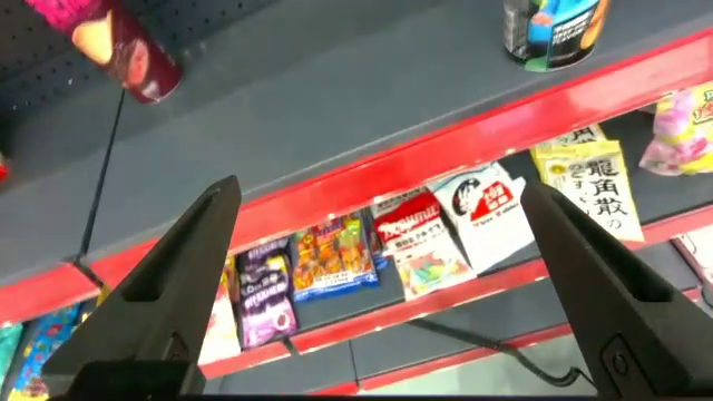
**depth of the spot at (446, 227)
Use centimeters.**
63.5 cm, roughly.

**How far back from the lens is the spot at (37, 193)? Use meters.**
0.424 m from the camera.

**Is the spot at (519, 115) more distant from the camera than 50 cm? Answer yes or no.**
no

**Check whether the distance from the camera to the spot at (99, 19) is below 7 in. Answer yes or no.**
no

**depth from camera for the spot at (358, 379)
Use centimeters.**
The depth is 97.9 cm.

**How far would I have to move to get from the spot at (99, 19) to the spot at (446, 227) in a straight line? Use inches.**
About 21.3 in apart.

